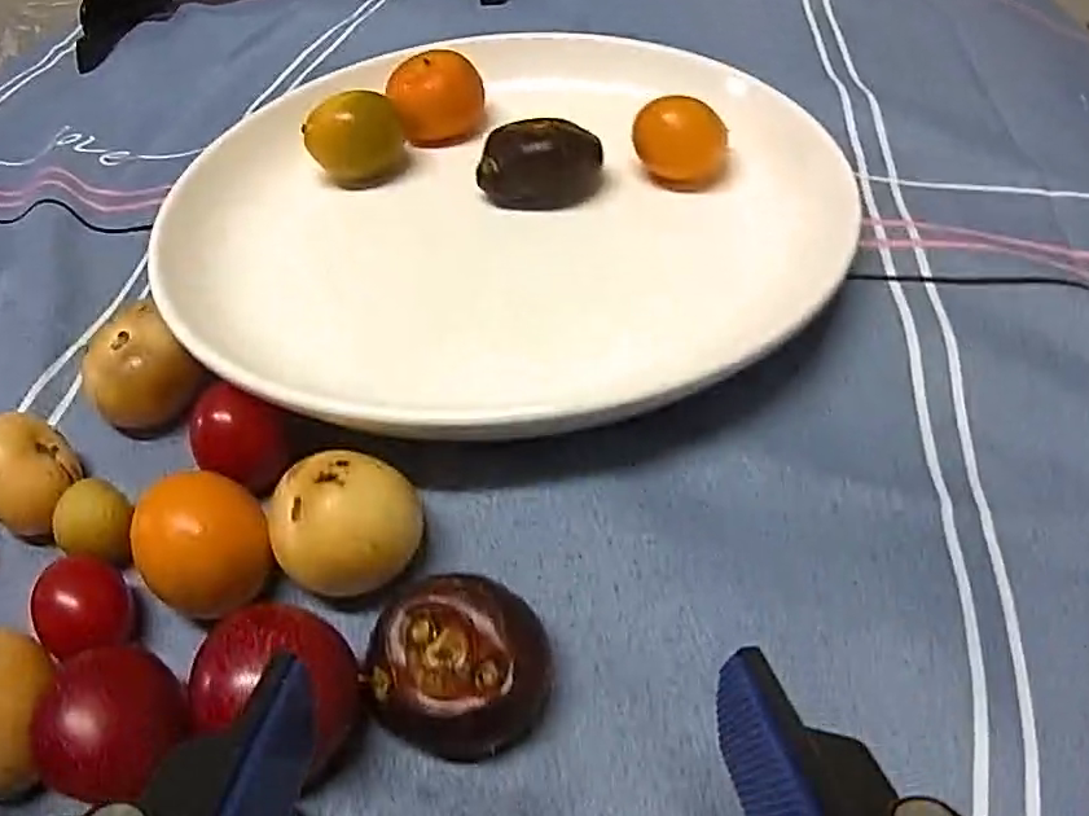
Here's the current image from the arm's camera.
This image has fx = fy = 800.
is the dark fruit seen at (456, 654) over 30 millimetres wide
Yes.
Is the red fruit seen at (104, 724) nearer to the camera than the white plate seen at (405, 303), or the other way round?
The red fruit.
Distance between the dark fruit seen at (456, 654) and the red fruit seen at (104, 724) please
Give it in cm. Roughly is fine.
8 centimetres.
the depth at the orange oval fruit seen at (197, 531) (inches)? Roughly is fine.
7 inches.
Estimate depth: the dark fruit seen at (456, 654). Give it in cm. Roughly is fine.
17 centimetres.
